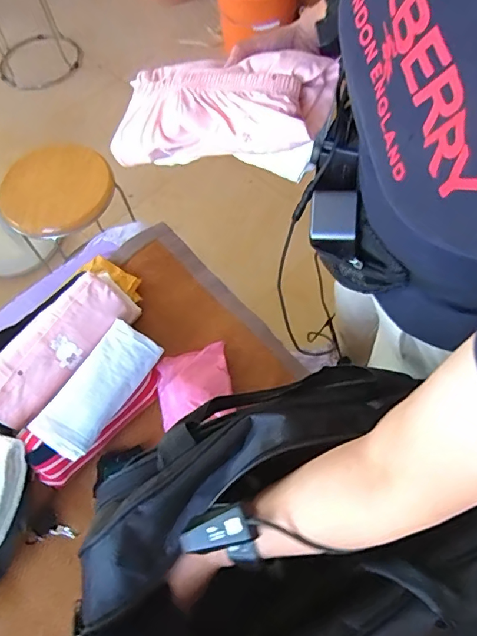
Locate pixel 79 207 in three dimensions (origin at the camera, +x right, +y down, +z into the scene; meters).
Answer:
(-0.381, -0.265, 1.129)

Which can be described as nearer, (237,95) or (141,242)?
(237,95)

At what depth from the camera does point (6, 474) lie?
2.246ft

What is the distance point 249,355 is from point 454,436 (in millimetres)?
581

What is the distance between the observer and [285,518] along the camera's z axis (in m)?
0.40

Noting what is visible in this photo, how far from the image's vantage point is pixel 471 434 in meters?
0.25

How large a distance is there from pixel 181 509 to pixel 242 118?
1.304 ft

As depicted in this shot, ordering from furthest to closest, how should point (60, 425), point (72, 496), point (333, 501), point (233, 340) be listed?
point (233, 340), point (72, 496), point (60, 425), point (333, 501)

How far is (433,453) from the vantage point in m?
0.28

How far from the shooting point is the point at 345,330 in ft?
3.50

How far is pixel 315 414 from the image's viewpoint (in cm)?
50.8

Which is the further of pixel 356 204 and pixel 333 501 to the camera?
pixel 356 204

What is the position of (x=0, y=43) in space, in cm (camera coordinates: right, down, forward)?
(-99.2, -114.4, 196.5)

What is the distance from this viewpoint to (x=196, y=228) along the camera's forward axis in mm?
1621

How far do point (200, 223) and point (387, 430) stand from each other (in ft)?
4.53

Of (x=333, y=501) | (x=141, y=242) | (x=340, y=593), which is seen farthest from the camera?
(x=141, y=242)

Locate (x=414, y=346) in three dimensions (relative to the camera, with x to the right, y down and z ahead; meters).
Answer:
(0.210, 0.034, 0.559)

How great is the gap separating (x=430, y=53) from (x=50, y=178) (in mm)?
1088

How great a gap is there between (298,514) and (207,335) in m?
0.51

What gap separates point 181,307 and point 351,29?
0.65m

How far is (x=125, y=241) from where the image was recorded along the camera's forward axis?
0.96m

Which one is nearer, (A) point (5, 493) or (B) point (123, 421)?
(A) point (5, 493)

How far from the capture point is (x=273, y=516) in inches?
16.22
